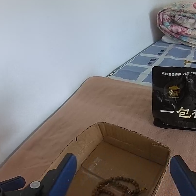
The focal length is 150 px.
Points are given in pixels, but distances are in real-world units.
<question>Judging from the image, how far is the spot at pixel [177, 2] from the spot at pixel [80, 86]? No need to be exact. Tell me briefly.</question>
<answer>The distance is about 81 cm.</answer>
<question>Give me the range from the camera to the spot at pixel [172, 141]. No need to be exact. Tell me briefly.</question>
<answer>Roughly 29 cm.</answer>
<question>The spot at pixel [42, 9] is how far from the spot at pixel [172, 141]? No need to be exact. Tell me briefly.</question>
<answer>roughly 50 cm</answer>
